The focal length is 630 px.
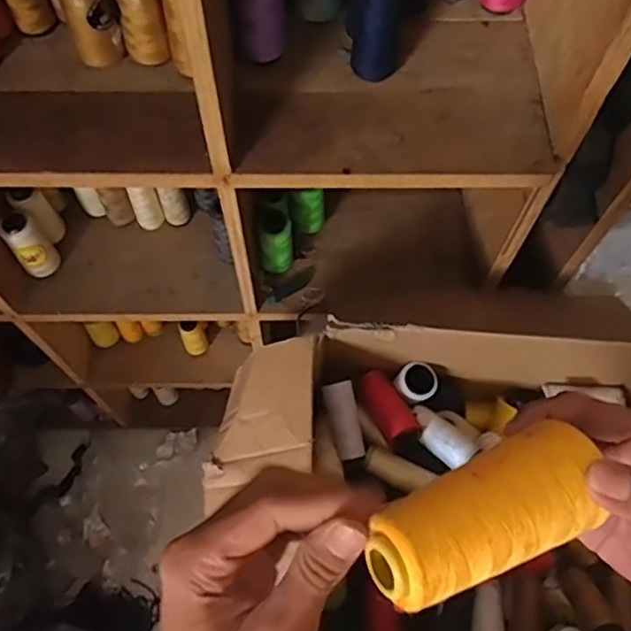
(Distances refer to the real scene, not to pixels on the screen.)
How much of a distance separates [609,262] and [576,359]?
14.3 cm

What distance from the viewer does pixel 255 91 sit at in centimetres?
64.7

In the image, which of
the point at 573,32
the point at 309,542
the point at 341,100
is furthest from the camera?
the point at 341,100

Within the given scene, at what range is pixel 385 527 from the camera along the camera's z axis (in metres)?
0.248

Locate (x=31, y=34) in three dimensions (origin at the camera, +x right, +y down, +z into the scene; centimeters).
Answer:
(-30.6, -30.2, 68.2)

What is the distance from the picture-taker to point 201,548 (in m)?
0.265

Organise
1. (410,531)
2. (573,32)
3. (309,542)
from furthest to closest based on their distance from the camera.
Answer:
(573,32)
(309,542)
(410,531)

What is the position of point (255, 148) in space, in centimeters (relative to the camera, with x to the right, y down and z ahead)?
(-5.9, -16.5, 62.6)

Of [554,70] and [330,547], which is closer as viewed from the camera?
[330,547]

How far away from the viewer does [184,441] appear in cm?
144.0

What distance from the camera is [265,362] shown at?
0.763 m

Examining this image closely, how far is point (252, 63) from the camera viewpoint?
65.3 cm

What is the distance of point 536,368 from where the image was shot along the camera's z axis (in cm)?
89.6

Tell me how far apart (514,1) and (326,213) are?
0.383m

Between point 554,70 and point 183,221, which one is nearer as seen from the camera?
point 554,70

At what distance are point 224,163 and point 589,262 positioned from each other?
54.7 centimetres

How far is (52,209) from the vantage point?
916 millimetres

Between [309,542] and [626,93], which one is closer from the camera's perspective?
[309,542]

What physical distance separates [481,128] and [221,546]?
530mm

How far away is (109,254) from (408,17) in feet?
1.771

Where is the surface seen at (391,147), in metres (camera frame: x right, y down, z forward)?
(0.077, -0.170, 0.641)

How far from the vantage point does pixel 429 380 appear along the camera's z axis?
83.2 centimetres

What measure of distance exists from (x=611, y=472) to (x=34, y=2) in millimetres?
689
